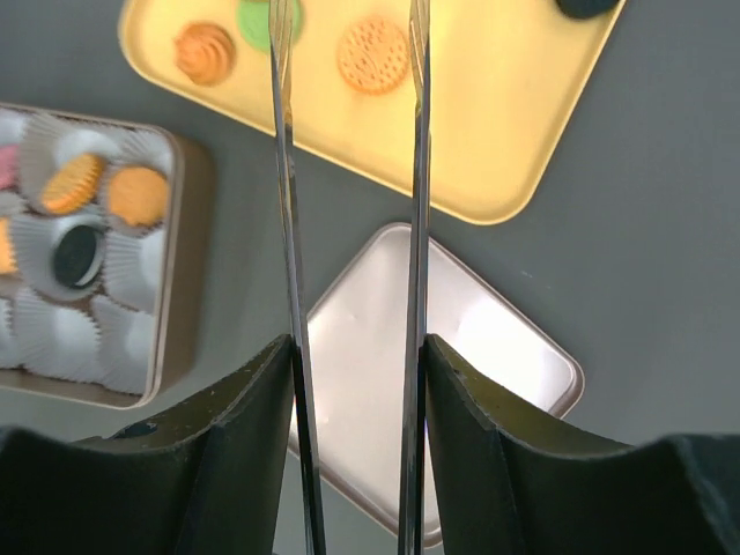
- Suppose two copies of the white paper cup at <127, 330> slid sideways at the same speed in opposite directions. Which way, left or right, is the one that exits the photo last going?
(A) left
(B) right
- (B) right
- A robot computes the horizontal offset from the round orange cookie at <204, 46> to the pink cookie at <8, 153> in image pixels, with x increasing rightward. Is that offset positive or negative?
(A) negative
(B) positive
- (A) negative
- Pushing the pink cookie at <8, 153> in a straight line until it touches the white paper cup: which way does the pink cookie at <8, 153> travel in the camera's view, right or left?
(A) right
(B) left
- (A) right
